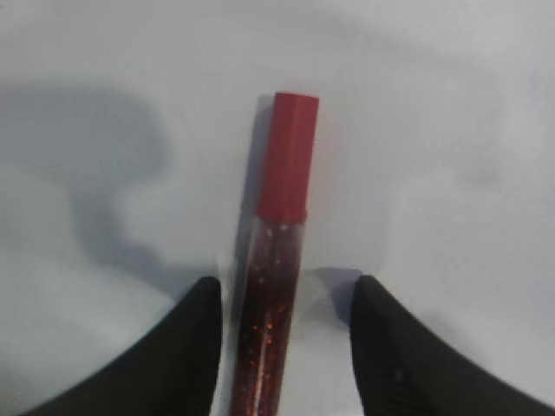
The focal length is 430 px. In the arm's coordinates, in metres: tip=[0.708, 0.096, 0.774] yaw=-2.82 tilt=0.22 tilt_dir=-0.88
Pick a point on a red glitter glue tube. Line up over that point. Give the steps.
Red glitter glue tube: at (274, 256)
Going straight down, the gripper lands at: (285, 306)
Gap right in the image ~ -0.002 m
Gap up in the image ~ 0.015 m
Image right, in the arm's axes = (cos(yaw), sin(yaw)) = (cos(-2.82), sin(-2.82)) = (-0.949, -0.316)
Image up, in the arm's axes = (-sin(yaw), cos(yaw)) = (0.316, -0.949)
Move = gap right * image right + gap up * image up = -0.002 * (-0.949, -0.316) + 0.015 * (0.316, -0.949) = (0.007, -0.014) m
Goal = tip + move = (0.708, 0.096) + (0.007, -0.014) = (0.715, 0.082) m
Length of the move = sqrt(0.007**2 + (-0.014)**2) = 0.016 m
Already lined up (within 0.02 m)? 0.016 < 0.02, so yes
